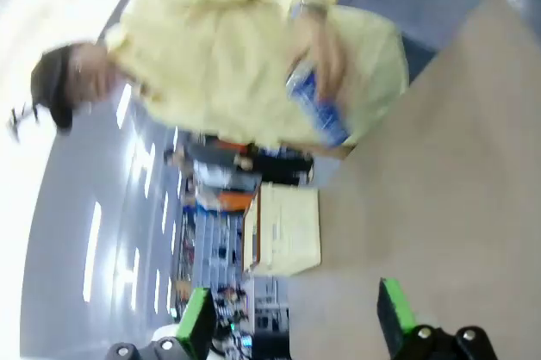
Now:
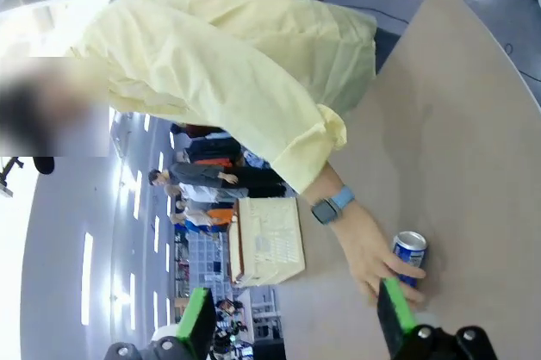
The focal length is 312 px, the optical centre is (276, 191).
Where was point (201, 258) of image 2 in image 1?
[206, 243]
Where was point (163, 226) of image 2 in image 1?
[171, 207]
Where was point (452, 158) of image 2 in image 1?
[493, 163]
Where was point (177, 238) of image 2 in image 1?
[185, 220]
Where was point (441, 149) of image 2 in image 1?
[482, 153]
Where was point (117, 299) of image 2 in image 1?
[120, 275]
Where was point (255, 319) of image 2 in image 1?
[256, 310]
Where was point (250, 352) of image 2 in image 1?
[249, 343]
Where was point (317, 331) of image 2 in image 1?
[327, 326]
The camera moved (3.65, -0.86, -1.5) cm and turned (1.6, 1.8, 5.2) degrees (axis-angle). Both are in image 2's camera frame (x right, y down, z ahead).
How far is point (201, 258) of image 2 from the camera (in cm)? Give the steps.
Match in image 1: (206, 243)
Lens distortion: small
Without the rotation = (206, 243) rotated by (-1.6, -1.8, -5.2) degrees = (201, 259)
Shift in y = 259 - 258 = 1 px, too small to triangulate
Depth: about 518.0 cm
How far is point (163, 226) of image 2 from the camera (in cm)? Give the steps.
Match in image 1: (171, 207)
Lens distortion: too large to triangulate
Depth: about 529.8 cm
